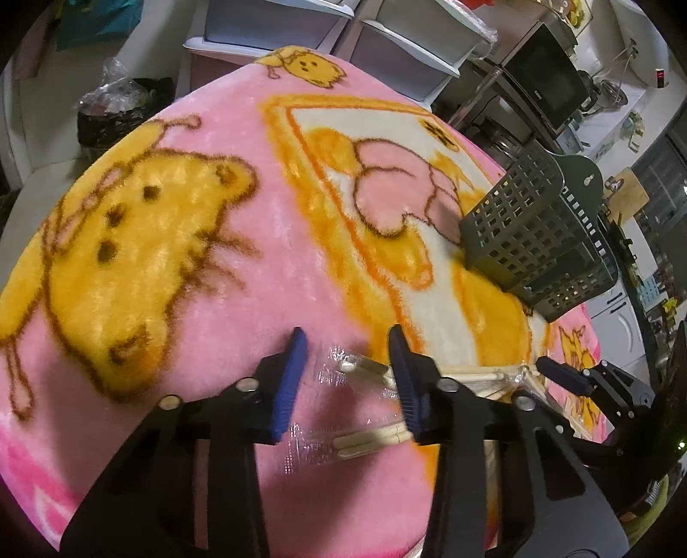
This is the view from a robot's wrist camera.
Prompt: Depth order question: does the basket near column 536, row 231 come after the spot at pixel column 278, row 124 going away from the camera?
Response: No.

